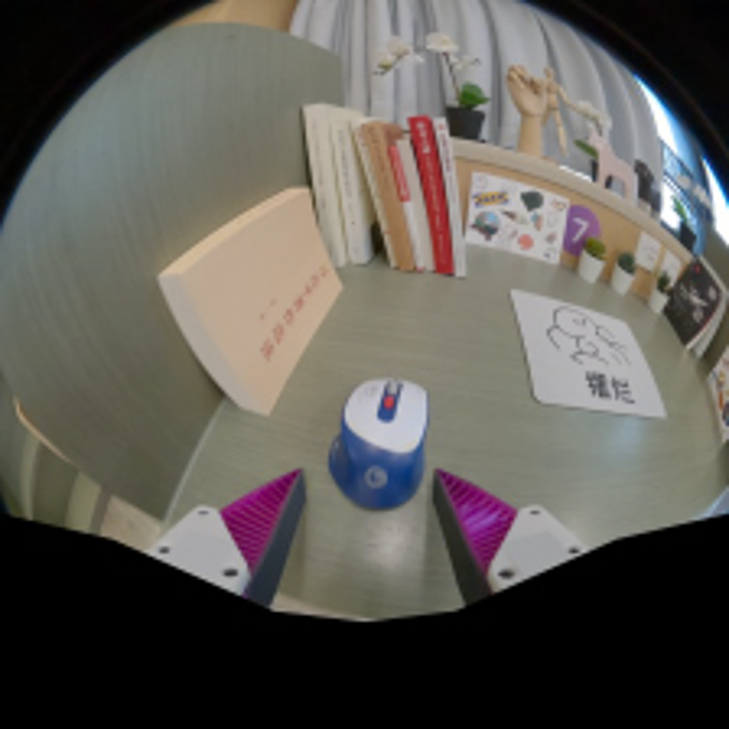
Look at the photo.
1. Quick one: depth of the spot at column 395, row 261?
That's 40.6 cm.
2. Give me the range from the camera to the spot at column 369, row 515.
Roughly 18.6 cm.
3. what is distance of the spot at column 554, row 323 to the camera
Estimated at 32.7 cm.
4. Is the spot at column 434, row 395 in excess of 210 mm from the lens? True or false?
true
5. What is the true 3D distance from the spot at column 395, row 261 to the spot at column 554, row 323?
About 25.0 cm.
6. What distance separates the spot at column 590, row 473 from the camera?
I'd estimate 18.5 cm.
